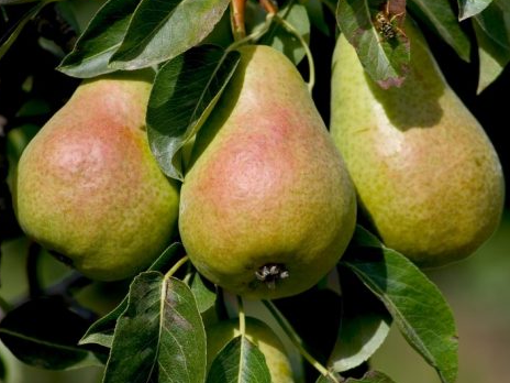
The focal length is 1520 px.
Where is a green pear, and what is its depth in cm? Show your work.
Pixel: (266, 185)
Endpoints: (266, 46), (266, 297)
Apparent span = 297 − 46 = 251 px
Physical span ≈ 9.6 cm
Depth = focal length × physical span ÷ apparent span = 1520 × 9.6 ÷ 251 = 58.1 cm
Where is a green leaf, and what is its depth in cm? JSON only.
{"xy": [153, 369], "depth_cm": 58.1}
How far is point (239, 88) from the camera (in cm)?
61.1
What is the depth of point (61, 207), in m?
0.60
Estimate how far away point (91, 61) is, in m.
0.61
